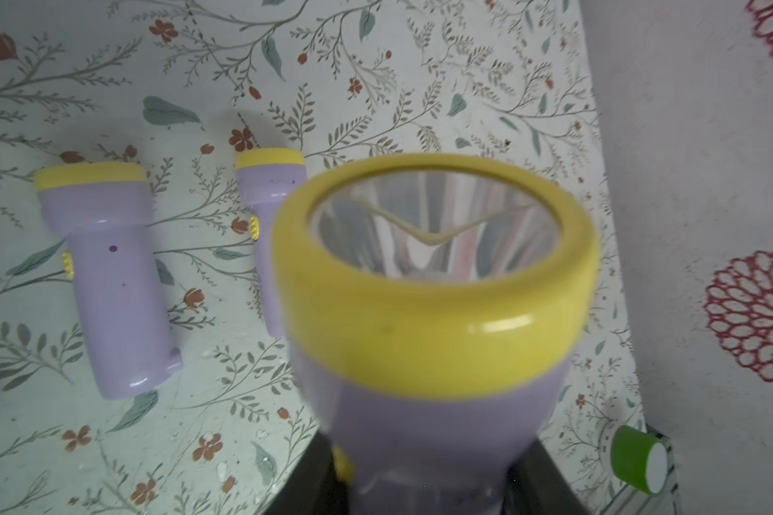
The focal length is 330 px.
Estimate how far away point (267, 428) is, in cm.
24.0
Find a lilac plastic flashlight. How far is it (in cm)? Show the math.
Position in the image: (94, 197)
Edges: (86, 163), (148, 389)
Span in pixels = sqrt((148 - 86)**2 + (389 - 163)**2) = 234 px
Real span ~ 12.0 cm
Depth = focal length * real span / span in pixels = 330 * 12.0 / 234 = 16.9 cm
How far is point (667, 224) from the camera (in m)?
0.517
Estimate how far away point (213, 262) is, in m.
0.233
